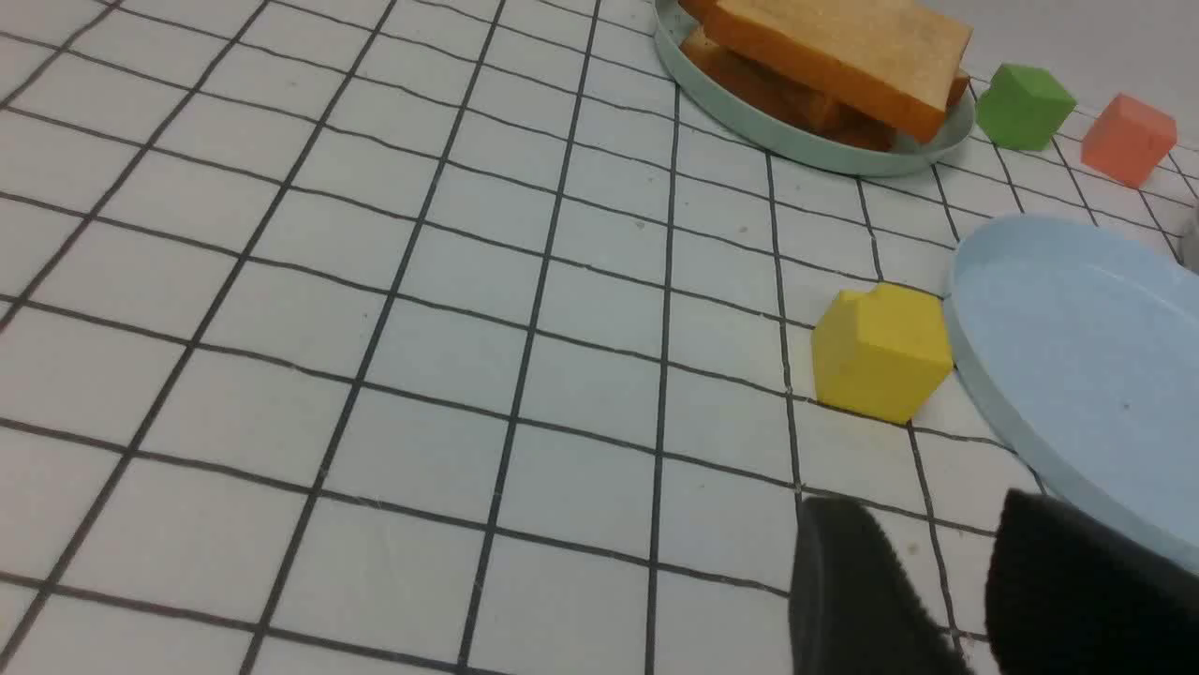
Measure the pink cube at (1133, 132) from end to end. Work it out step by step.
Real size ~ 4.8 cm
Edge pixels: (1110, 176), (1148, 105)
Size in the image = sqrt((1148 - 1110)**2 + (176 - 105)**2) = 81 px
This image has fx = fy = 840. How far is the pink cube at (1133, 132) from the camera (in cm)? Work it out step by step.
Distance = focal length * real size / size in the image = 840 * 4.8 / 81 = 49.8 cm
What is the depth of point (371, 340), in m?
0.277
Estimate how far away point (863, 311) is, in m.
0.308
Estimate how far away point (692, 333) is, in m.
0.330
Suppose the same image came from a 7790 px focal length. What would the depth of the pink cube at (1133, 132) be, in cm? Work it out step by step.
Distance = focal length * real size / size in the image = 7790 * 4.8 / 81 = 461.6 cm
